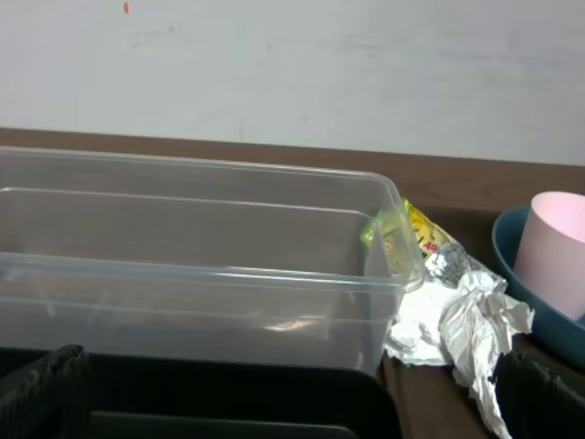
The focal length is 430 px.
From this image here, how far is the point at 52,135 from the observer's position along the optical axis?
0.600m

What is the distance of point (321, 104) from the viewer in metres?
0.585

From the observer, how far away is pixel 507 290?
1.056ft

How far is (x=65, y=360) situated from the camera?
8.5cm

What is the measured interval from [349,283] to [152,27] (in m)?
0.460

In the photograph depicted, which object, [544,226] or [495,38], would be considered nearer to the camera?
[544,226]

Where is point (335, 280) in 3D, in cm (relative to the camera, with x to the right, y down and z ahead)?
(2.2, 3.1, 22.1)

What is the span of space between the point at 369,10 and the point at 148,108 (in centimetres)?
31.5

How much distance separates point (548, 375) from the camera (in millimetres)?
74

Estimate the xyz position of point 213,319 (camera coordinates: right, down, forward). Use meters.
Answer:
(-0.044, 0.056, 0.245)

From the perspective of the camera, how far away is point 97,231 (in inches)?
14.03

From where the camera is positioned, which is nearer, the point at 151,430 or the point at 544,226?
the point at 151,430

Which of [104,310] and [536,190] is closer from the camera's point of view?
[104,310]

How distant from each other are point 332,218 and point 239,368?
0.149m

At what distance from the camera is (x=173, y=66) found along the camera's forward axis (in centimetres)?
55.9

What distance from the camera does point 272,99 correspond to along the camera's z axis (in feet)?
1.906

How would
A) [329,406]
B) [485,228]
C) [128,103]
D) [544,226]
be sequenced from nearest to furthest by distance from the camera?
[329,406] → [544,226] → [485,228] → [128,103]

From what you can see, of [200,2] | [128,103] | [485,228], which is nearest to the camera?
[485,228]

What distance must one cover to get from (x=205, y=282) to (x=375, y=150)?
1.481 feet

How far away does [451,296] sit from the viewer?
0.319 meters

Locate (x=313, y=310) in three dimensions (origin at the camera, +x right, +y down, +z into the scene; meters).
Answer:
(0.012, 0.050, 0.238)

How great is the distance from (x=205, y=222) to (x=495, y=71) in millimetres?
441

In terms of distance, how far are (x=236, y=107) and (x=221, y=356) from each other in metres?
0.400
